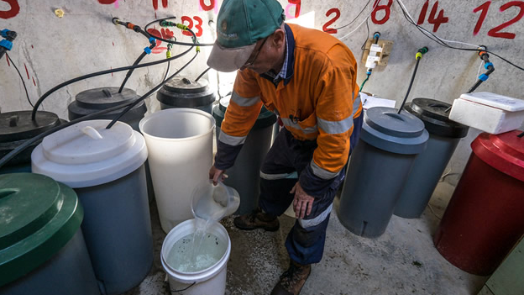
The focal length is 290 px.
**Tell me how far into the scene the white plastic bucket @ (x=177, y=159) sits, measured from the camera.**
Looks like 146.3 cm.

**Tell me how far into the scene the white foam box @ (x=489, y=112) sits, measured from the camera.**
Looks like 151.8 cm.

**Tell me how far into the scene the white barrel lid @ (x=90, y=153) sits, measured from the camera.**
Looks like 110.8 cm.

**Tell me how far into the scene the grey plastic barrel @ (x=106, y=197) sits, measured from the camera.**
Looks like 117.5 cm.

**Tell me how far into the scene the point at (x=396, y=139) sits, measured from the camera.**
Looks like 155.5 cm.

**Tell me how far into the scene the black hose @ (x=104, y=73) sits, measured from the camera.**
Looks like 123.0 cm.

